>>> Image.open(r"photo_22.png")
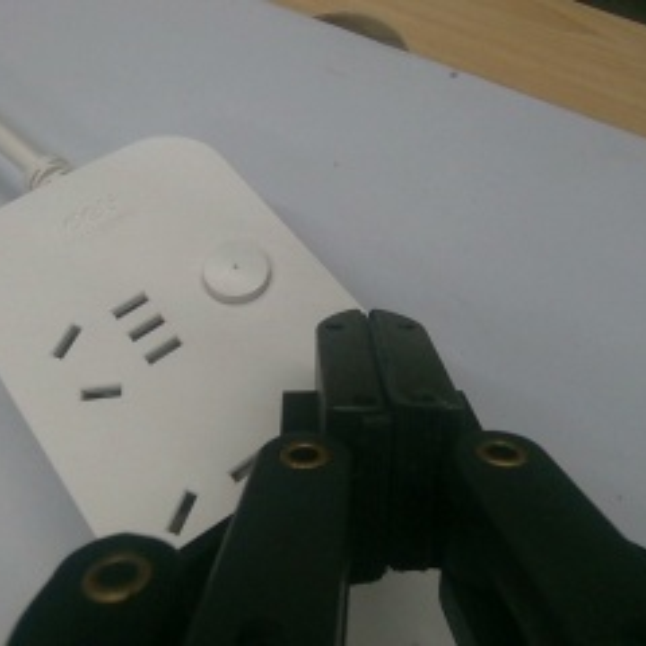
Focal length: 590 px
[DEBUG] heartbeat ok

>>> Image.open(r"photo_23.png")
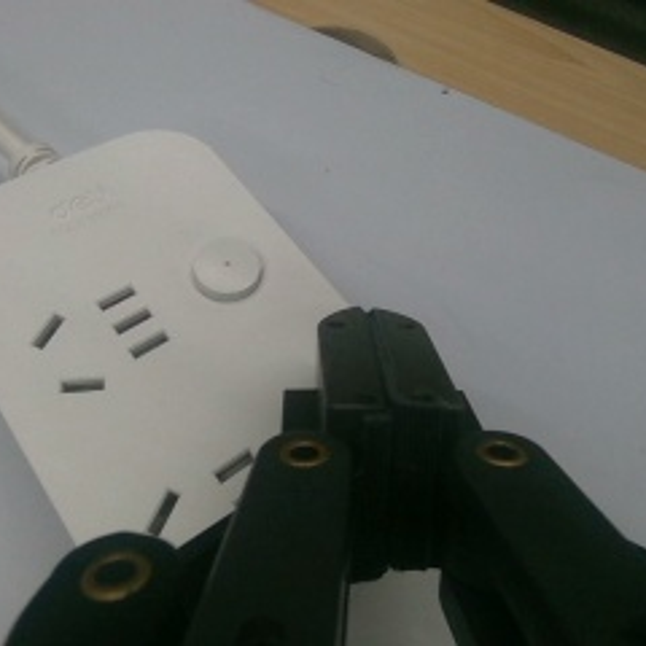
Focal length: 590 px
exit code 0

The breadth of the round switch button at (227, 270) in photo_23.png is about 1.4 cm.
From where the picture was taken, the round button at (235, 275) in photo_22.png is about 12.3 cm away.
